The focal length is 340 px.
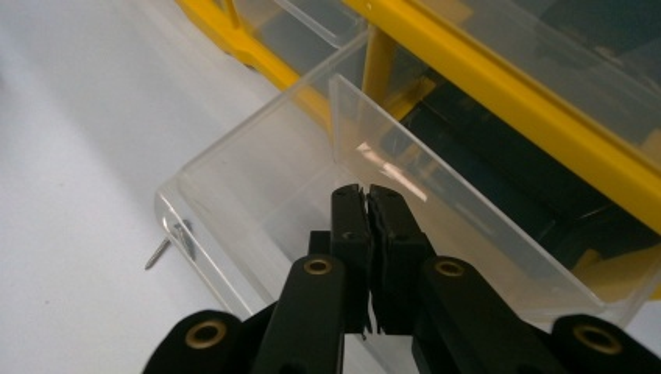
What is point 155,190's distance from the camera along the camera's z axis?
0.713 feet

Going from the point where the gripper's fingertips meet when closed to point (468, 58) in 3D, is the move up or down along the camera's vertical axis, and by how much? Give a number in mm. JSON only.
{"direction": "up", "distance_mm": 47}

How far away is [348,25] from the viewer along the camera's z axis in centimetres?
13.2

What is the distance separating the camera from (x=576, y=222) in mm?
171

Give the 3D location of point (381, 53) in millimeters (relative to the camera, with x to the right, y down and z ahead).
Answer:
(21, -54, 138)

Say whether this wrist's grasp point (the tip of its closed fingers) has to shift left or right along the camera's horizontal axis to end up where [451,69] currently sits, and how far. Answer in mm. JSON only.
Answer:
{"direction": "right", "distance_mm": 31}

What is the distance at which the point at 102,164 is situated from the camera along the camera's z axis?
22.4 centimetres

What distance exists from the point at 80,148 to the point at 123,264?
0.091 metres

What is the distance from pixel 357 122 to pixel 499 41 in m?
0.060

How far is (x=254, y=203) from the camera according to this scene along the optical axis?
0.213 m

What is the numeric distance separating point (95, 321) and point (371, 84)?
0.196 metres

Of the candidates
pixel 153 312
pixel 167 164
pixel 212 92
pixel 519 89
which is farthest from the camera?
pixel 212 92

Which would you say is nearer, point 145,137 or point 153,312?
point 153,312

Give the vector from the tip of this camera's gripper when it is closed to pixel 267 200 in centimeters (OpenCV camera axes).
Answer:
(-4.8, 0.2, 10.2)

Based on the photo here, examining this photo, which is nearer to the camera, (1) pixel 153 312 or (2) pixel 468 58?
(2) pixel 468 58

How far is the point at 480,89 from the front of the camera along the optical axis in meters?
0.108

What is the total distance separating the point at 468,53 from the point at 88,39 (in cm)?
29.4

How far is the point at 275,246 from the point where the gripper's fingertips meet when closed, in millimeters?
104

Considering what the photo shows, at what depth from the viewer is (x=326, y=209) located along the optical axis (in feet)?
0.695

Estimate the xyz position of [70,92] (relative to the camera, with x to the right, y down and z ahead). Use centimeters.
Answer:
(-19.0, -6.9, 24.7)

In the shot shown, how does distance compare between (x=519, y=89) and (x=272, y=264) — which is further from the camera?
(x=272, y=264)

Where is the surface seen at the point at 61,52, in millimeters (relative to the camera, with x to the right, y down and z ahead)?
(-209, -105, 262)

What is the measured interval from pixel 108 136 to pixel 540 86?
253 millimetres

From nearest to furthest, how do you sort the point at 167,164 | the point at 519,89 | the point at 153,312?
the point at 519,89, the point at 153,312, the point at 167,164

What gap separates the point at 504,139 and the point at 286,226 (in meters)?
0.141

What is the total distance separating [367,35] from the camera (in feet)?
0.423

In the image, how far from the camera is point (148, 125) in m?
0.236
